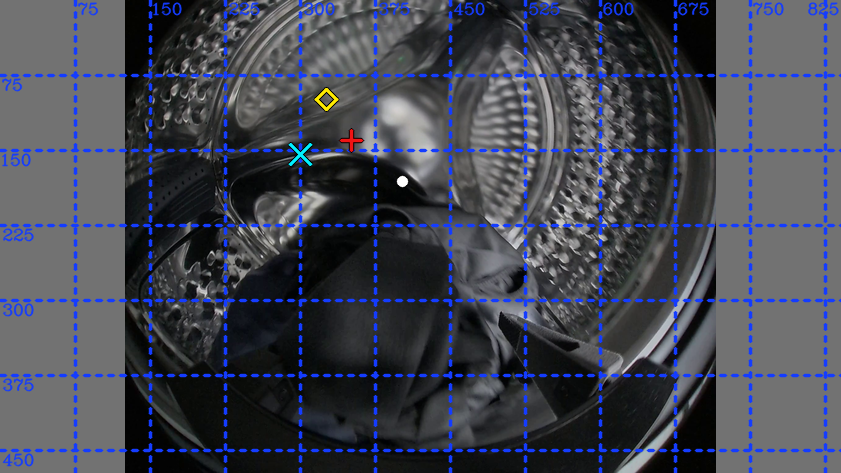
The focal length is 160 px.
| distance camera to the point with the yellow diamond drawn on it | 4 in. |
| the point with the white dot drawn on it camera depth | 6 in. |
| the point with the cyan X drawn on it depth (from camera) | 5 in. |
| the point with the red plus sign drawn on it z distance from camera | 5 in. |
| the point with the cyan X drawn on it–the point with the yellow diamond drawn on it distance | 2 in. |
